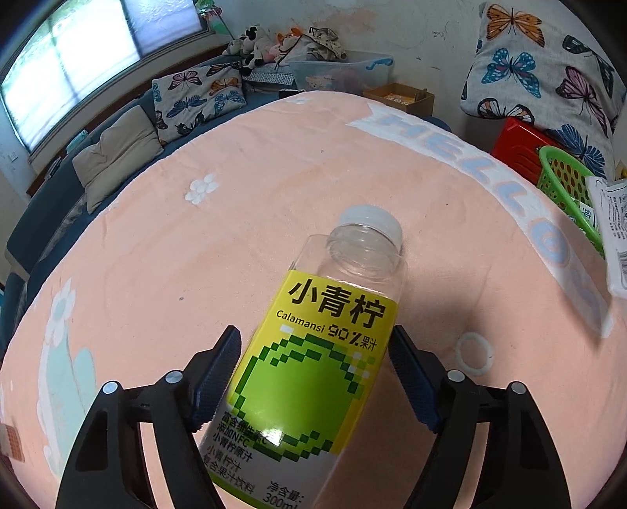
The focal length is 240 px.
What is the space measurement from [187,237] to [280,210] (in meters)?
0.086

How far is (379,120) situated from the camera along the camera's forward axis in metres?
0.255

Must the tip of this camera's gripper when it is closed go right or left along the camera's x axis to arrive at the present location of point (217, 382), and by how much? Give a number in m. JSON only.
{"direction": "left", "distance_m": 0.036}

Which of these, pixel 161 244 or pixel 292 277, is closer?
pixel 292 277

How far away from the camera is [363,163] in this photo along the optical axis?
0.206 metres

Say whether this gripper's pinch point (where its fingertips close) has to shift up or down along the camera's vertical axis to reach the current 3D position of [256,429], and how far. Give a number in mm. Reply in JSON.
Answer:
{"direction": "down", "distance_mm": 23}

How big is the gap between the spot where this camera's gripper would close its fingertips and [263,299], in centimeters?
3.8

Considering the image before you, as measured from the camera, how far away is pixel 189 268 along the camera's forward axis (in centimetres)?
17.1

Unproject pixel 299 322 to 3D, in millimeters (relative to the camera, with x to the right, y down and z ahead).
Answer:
(-5, 22, 91)

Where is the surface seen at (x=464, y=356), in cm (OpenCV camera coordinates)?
(8.6, 5.1, 11.1)

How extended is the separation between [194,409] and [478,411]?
90 mm

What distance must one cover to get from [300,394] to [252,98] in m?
1.609

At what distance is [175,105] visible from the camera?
1.028 m

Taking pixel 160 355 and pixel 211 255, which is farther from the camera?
pixel 211 255

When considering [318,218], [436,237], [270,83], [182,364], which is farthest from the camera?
[270,83]

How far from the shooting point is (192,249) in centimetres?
18.0

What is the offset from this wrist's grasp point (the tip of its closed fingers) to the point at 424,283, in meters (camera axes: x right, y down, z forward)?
(0.070, -0.024, 0.008)

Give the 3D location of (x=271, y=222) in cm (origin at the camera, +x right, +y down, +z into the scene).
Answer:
(-3.2, -3.4, 18.2)

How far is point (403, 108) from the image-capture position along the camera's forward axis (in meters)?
0.704

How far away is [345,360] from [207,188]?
0.217 metres

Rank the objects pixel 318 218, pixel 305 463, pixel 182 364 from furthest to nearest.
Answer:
pixel 318 218 > pixel 182 364 > pixel 305 463

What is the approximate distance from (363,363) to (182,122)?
5.061ft

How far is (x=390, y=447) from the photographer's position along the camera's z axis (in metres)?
0.093

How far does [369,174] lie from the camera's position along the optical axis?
197 millimetres

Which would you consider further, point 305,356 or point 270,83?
point 270,83

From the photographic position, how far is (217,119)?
110.8 centimetres

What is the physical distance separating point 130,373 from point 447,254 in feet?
0.807
